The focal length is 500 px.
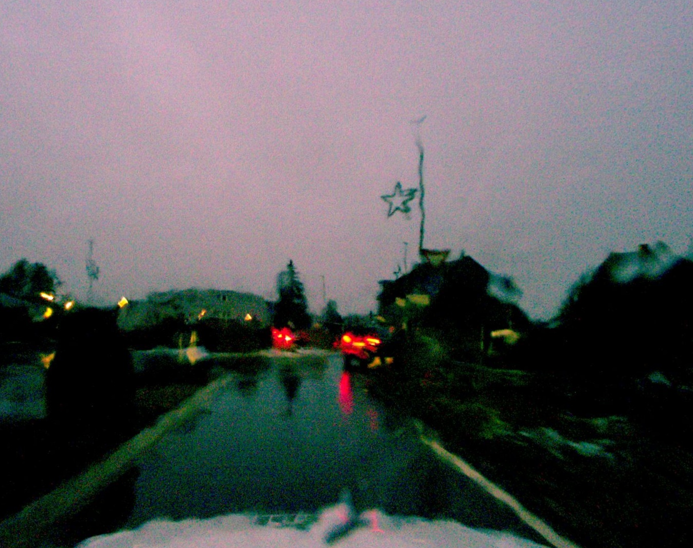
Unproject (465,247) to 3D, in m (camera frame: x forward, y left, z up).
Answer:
(15.15, -3.37, 0.71)

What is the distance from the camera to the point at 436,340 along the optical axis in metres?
41.1

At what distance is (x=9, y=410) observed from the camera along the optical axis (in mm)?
5616

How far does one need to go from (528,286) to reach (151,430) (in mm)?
27907

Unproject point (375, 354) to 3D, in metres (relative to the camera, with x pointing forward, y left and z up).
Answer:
(20.94, -1.14, -3.34)

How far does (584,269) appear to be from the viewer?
40158 millimetres

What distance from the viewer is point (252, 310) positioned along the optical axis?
74674mm

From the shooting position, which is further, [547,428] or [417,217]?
[417,217]

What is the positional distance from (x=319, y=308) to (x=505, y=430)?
5690cm

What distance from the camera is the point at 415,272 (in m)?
15.3

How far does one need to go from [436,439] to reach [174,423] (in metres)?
3.93

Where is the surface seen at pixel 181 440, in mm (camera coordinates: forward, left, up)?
(6467, 2261, -2253)

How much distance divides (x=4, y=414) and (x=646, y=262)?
60770mm

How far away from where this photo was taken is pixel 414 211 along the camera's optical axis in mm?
15260

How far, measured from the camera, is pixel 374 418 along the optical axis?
8399mm

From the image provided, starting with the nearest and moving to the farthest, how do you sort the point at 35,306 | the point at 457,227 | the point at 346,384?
the point at 457,227
the point at 346,384
the point at 35,306

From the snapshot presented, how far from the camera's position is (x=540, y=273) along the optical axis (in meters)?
30.6

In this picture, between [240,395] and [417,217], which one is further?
[240,395]

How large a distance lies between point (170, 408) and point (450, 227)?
9888 millimetres

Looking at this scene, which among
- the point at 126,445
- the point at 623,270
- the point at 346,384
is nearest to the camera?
the point at 126,445

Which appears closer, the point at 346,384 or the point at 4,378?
the point at 346,384

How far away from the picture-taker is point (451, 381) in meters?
12.3

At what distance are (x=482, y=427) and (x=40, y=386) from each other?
634cm
